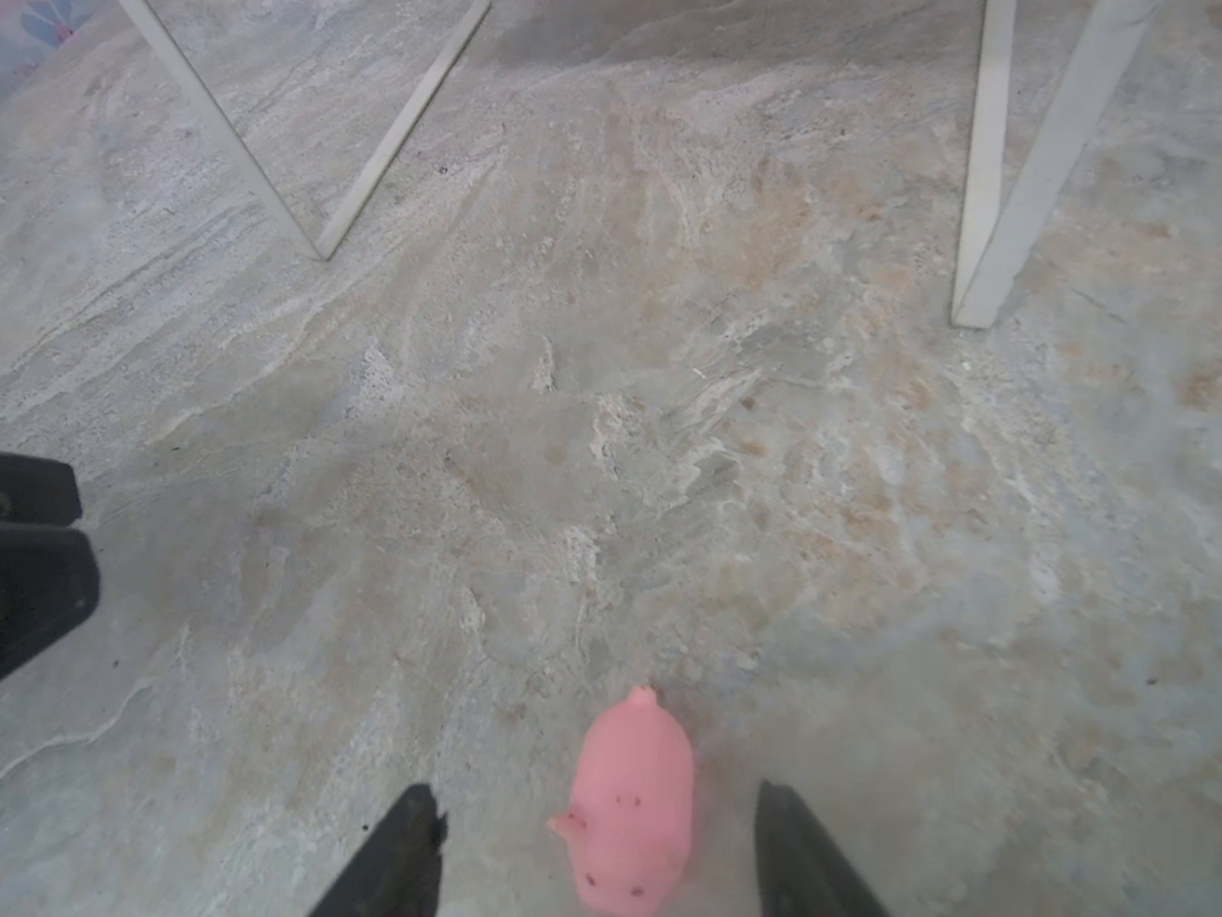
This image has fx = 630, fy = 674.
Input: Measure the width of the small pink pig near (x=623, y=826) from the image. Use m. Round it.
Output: 0.03 metres or so.
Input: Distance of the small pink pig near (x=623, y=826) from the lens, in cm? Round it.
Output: The camera is 15 centimetres from the small pink pig near (x=623, y=826).
